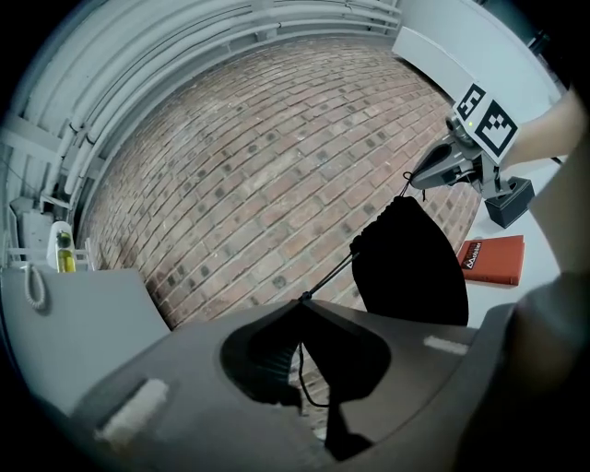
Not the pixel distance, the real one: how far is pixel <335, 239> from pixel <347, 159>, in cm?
Between pixel <335, 239> and pixel <347, 159>, the distance is 27.3 cm.

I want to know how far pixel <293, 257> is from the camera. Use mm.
From the viewpoint of this photo, pixel <293, 257> is 403 mm away.

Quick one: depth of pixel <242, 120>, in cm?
The depth of pixel <242, 120> is 44.0 cm.

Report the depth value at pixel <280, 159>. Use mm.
Along the camera's viewing axis, pixel <280, 159> is 425 mm out.

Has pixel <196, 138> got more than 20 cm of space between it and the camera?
yes

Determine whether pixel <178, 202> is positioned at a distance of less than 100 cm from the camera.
yes

